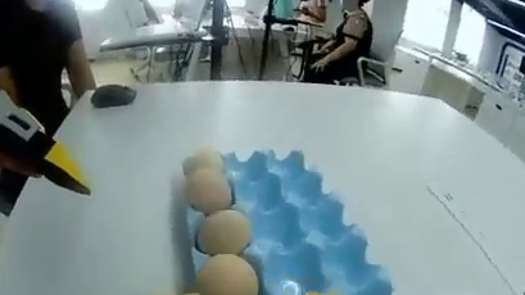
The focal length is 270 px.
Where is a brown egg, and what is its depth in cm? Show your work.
Pixel: (206, 158)
Endpoints: (183, 163), (222, 159)
Size in the image = sqrt((222 - 183)^2 + (163 - 159)^2) = 39 px
True size ≈ 4.0 cm
Depth = focal length * true size / size in the image = 270 * 4.0 / 39 = 27.7 cm
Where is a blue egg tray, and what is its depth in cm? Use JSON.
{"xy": [303, 250], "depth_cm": 20.6}
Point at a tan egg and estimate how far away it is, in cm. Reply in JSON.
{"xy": [226, 280], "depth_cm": 16.0}
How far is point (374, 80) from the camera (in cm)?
201.1
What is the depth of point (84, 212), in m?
0.25
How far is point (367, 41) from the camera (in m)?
1.84
